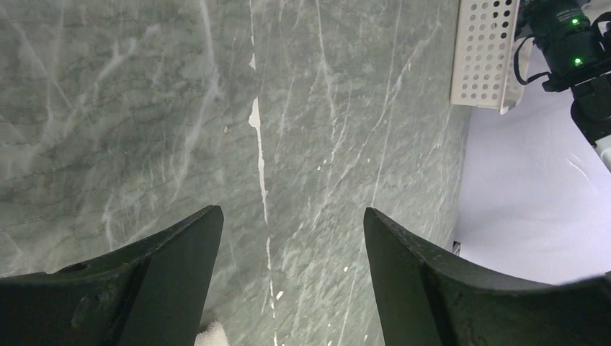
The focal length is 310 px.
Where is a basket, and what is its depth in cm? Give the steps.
Pixel: (483, 58)
Edge pixels: (455, 51), (511, 57)
Size in the image = √((511 − 455)² + (57 − 51)²) = 56 px
Actual size ≈ 8.1 cm
Depth = focal length × actual size ÷ size in the image = 310 × 8.1 ÷ 56 = 44.8 cm
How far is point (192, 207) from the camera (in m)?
0.20
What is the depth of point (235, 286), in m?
0.24
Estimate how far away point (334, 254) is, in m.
0.34
